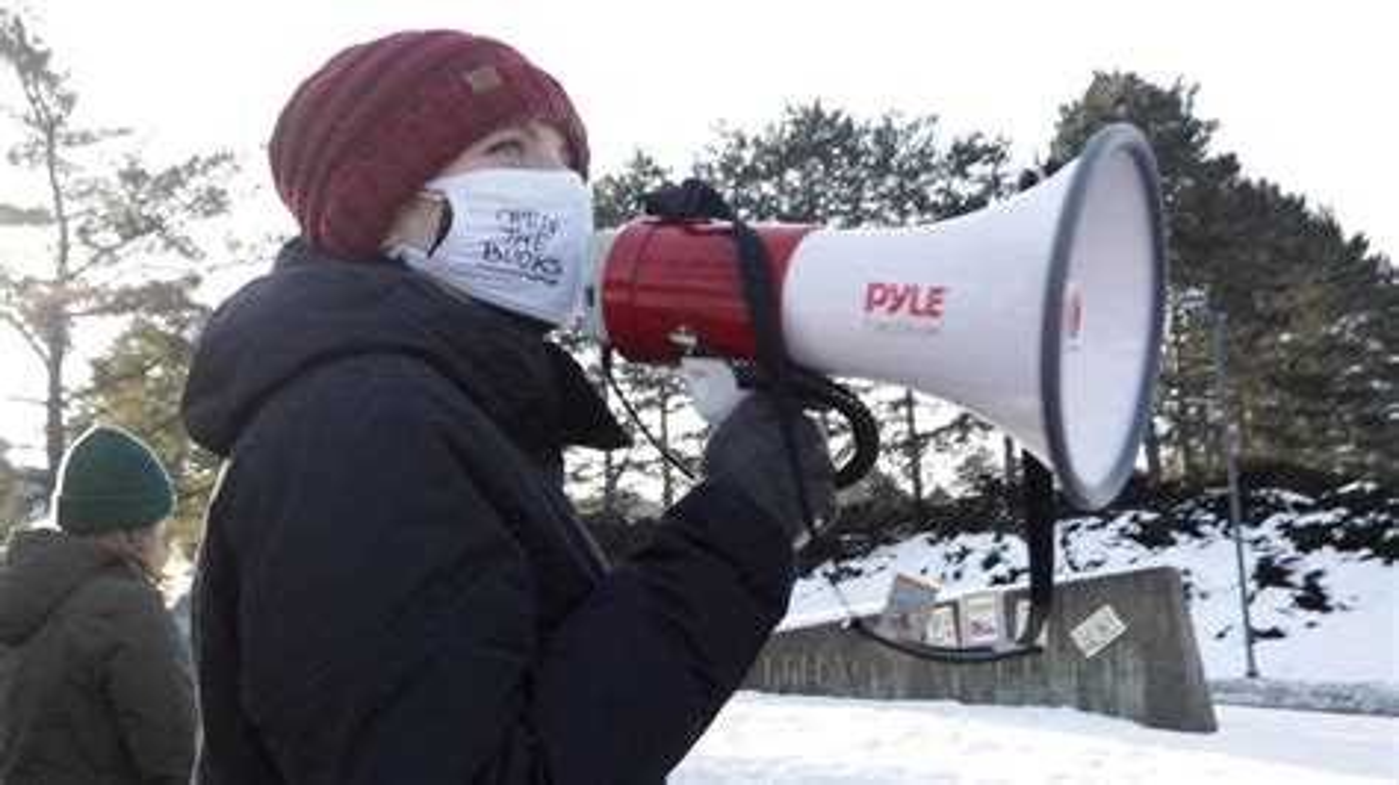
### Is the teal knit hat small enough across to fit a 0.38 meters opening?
Yes.

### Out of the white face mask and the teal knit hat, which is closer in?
Going with the white face mask.

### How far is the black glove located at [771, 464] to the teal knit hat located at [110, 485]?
About 2.07 meters, straight-line.

